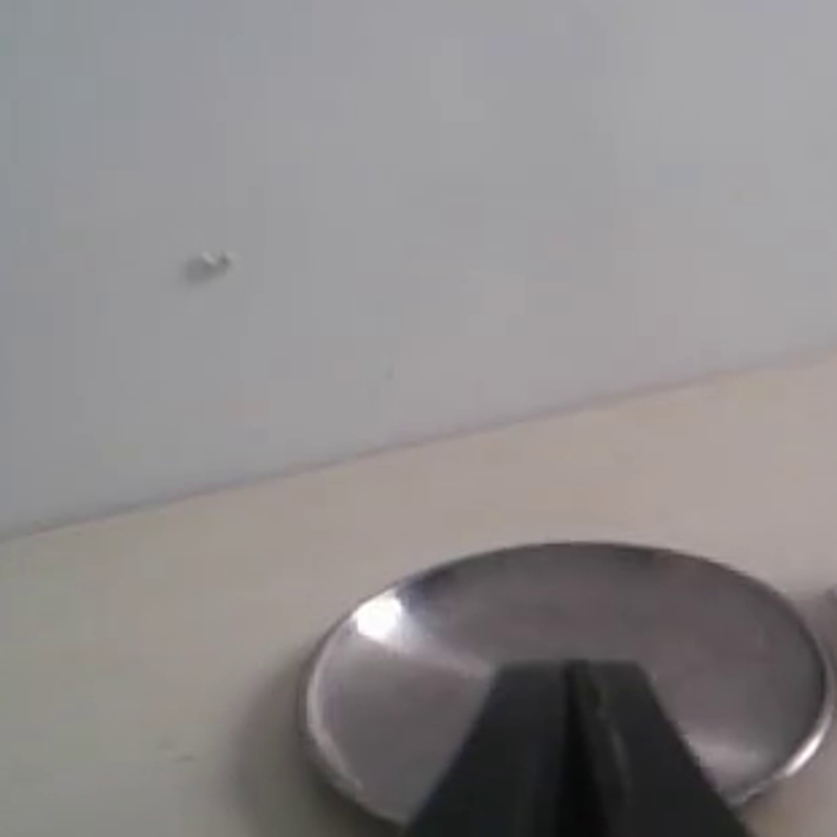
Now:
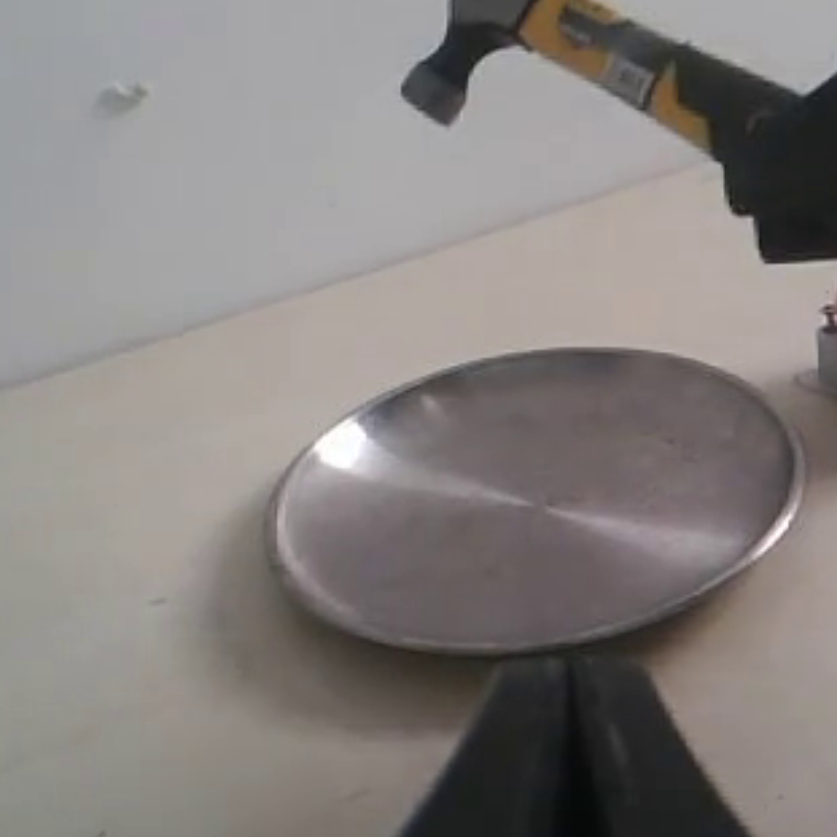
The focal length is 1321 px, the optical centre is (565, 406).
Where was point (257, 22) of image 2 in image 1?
[342, 206]
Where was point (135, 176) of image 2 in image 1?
[210, 337]
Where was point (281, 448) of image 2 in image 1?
[318, 614]
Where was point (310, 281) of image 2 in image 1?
[361, 450]
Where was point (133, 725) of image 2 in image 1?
out of view
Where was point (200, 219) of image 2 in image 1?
[264, 382]
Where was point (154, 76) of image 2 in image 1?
[240, 249]
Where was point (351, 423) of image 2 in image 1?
[390, 596]
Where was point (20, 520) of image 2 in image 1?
[56, 662]
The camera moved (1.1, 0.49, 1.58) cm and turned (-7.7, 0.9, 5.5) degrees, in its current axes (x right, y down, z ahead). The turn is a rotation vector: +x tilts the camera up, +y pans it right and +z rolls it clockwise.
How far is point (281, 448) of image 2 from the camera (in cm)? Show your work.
Same point in image 1: (318, 614)
Lens distortion: small
Without the rotation = (318, 614) rotated by (7.7, -0.9, -5.5) degrees = (312, 459)
Disparity in x = 312 − 281 = 31 px
Pixels from centre = 312 − 565 = -253 px
Depth = (focal length × move right − pixels from centre × move ahead) / disparity = (1321 × 1.1 − (-253) × 1.58) / 31 = (1453.1 − (-399.74)) / 31 = 1852.84 / 31 = 59.8 cm
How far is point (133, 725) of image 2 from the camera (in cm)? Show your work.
Same point in image 1: out of view, so can't triangulate
Depth by eye ≈ 44.0 cm
